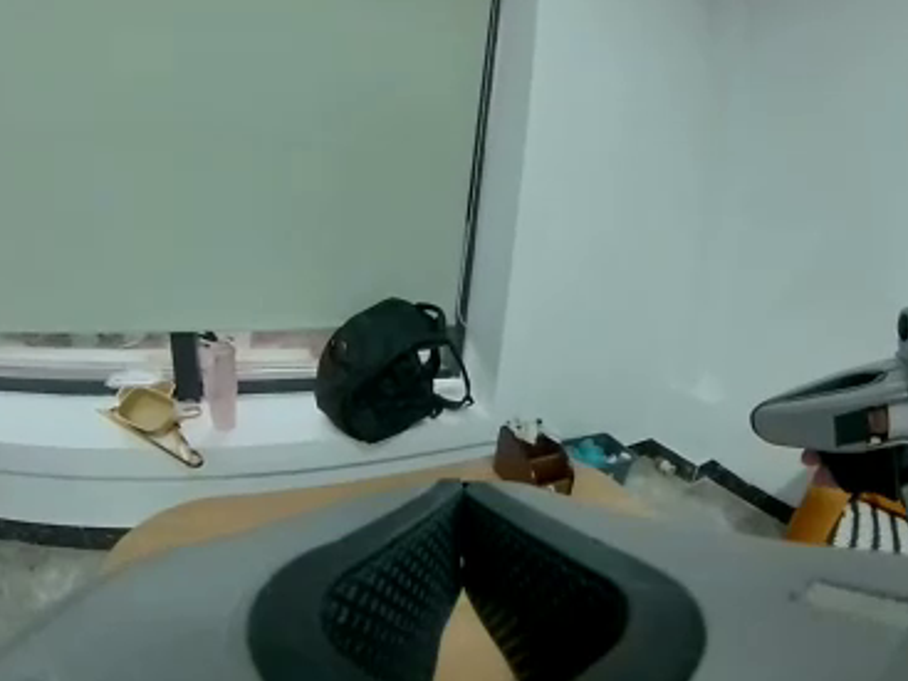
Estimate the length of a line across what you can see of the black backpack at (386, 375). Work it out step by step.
True size ≈ 34.5 cm
Opposite edges: (361, 312), (408, 427)
Size in the image = √((408 − 361)² + (427 − 312)²) = 124 px
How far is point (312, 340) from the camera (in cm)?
130.5
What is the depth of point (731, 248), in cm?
138.2
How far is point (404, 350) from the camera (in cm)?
92.5
